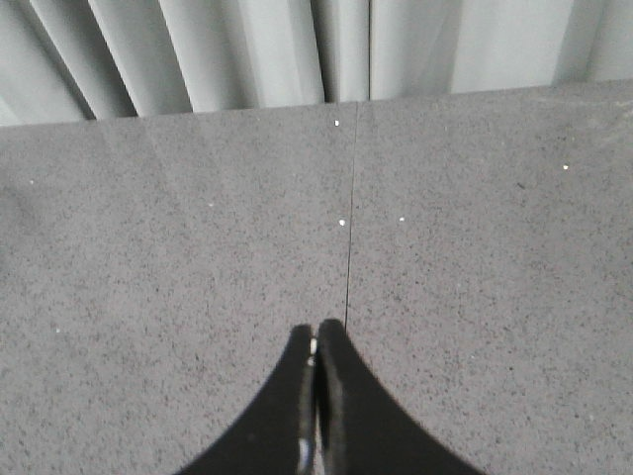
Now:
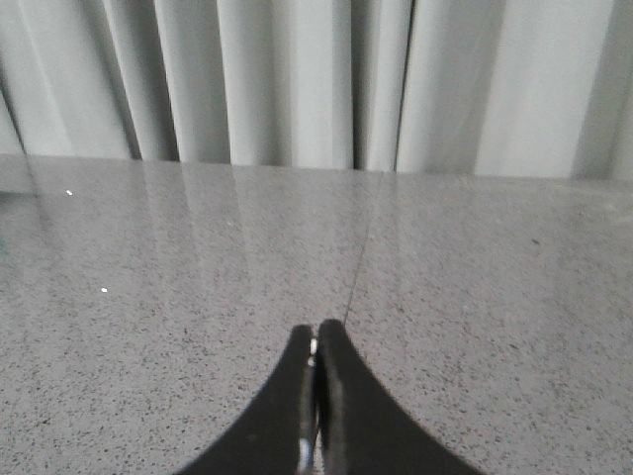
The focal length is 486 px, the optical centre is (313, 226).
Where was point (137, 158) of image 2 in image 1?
[91, 119]
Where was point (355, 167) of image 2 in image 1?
[327, 100]
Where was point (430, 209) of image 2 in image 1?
[412, 152]
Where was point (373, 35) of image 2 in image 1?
out of view
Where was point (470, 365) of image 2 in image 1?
[467, 359]
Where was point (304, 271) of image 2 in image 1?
[295, 260]
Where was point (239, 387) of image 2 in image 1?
hidden
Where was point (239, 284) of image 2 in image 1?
[234, 287]
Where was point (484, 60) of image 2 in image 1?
out of view
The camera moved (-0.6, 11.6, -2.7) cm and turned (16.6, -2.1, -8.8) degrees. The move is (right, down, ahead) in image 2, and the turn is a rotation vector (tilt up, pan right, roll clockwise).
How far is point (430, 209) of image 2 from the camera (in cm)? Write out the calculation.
Match in image 1: (412, 152)
Lens distortion: small
Without the rotation = (412, 152) rotated by (-16.6, 2.1, 8.8) degrees = (430, 311)
Shift in y = 311 - 209 = 102 px
Pixels from centre = 311 - 226 = 85 px
Depth = (focal length * move down - pixels from centre * move ahead) / shift = (486 * 11.6 - 85 * (-2.7)) / 102 = (5637.6 - (-229.5)) / 102 = 5867.1 / 102 = 57.5 cm
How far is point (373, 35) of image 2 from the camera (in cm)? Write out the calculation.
Match in image 1: out of view, so can't triangulate
Depth: about 62.9 cm
